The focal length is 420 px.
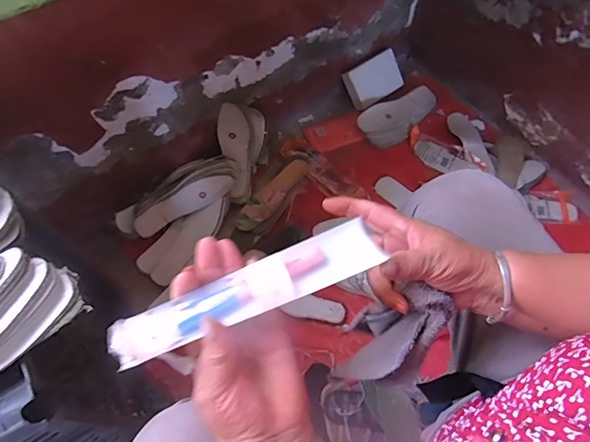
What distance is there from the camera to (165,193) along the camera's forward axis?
91.8cm

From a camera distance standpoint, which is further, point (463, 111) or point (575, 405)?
point (463, 111)

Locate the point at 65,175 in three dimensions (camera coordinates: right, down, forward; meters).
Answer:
(-0.408, -0.082, 0.786)

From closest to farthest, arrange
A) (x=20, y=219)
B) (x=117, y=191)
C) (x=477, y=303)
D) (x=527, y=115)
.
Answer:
(x=477, y=303)
(x=20, y=219)
(x=117, y=191)
(x=527, y=115)

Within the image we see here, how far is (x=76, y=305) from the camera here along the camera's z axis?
0.402m

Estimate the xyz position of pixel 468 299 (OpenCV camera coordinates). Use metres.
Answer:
(0.150, 0.068, 0.358)

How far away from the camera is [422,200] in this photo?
486 millimetres

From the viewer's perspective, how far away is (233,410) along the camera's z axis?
0.284 meters

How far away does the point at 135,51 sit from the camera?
2.284 ft

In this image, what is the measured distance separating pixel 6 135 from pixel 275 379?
59.7 cm

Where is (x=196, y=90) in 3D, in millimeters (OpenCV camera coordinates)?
(-191, -254, 842)

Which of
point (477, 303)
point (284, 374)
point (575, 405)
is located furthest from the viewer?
point (477, 303)

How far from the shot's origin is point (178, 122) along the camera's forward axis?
87.0 centimetres

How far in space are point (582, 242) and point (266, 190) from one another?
734 millimetres

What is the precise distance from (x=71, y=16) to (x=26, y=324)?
441 mm

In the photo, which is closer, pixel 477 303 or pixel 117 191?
pixel 477 303

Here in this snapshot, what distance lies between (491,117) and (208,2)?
0.763m

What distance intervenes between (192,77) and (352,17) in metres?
0.415

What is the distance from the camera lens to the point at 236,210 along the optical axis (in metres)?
0.990

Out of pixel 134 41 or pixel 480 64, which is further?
pixel 480 64

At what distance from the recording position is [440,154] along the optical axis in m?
1.055

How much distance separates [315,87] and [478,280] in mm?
848

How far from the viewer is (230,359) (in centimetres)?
28.6
